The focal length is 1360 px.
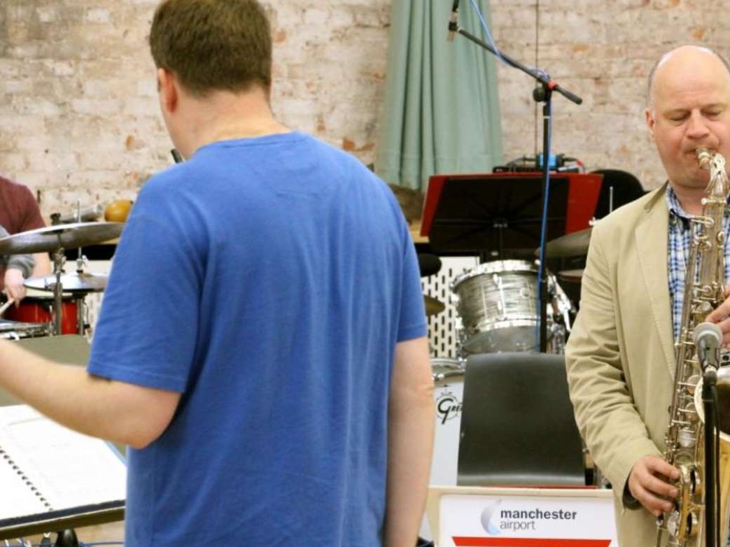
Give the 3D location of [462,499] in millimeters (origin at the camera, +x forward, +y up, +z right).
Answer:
(3570, -597, 259)

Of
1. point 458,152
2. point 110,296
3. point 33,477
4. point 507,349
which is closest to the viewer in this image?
point 110,296

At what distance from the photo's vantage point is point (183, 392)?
177 cm

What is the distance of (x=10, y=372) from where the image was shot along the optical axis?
173cm

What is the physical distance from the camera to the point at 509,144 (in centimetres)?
865

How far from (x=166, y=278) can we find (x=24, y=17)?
23.1ft

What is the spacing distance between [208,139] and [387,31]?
22.4 ft

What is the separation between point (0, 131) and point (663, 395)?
6.55 m

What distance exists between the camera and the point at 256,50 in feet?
6.04

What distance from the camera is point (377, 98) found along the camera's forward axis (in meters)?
8.58

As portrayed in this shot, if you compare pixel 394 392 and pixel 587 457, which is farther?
pixel 587 457

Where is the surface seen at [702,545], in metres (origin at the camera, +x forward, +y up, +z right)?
(2.48, -0.51, 0.62)

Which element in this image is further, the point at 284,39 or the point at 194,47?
the point at 284,39

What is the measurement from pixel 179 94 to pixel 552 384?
3004 mm

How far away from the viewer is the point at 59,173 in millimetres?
8422

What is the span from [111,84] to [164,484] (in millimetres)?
6878

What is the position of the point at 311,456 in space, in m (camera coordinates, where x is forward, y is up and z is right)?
(1.81, -0.24, -0.07)

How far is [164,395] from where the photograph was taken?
5.67 feet

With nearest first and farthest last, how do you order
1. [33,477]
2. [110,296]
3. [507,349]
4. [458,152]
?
1. [110,296]
2. [33,477]
3. [507,349]
4. [458,152]

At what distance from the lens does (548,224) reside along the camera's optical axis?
19.6 ft

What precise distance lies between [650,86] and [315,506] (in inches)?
47.4

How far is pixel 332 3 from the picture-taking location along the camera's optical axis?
8.47m

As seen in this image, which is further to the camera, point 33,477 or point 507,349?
point 507,349
